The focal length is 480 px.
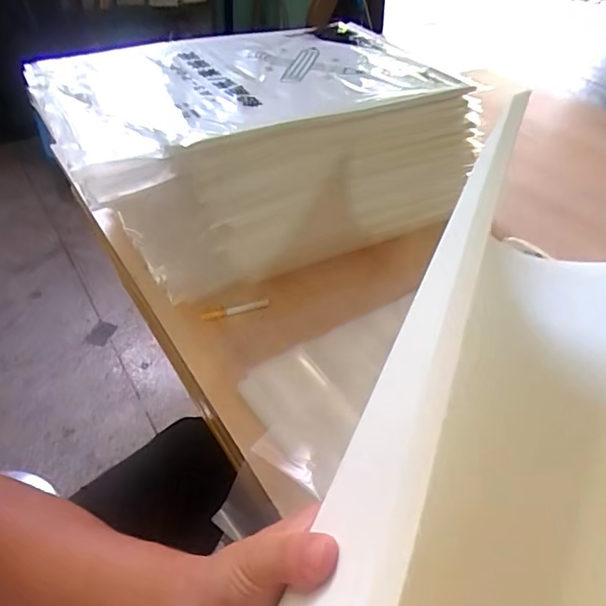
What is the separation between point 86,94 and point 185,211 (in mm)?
211

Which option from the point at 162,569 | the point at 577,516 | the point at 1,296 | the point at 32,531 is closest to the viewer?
the point at 577,516

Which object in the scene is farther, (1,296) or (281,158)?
(1,296)

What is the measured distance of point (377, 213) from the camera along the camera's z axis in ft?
2.165

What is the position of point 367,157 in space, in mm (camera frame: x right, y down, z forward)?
(78, -176, 586)

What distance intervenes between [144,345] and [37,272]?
1.853 ft

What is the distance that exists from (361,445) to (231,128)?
35.7 cm

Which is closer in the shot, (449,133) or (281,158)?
(281,158)

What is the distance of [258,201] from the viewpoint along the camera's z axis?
532 millimetres

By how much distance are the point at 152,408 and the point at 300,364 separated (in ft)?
3.332

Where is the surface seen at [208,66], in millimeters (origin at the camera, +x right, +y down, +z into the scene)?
(-123, -306, 627)

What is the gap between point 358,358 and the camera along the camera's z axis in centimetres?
54.9

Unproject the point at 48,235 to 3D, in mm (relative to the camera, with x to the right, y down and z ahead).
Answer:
(-972, -256, 1851)

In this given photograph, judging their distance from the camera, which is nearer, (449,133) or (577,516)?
(577,516)

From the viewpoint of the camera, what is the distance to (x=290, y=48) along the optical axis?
0.695 metres

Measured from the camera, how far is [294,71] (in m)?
0.618

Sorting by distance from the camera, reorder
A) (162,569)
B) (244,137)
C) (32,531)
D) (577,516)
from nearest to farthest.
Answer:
(577,516) < (162,569) < (32,531) < (244,137)

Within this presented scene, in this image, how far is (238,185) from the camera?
50.8 cm

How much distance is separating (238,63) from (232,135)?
8.16 inches

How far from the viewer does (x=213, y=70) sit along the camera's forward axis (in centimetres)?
61.8

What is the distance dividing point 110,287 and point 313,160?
1368 mm

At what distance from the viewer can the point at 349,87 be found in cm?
60.2

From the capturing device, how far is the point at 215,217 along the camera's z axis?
52.2 cm
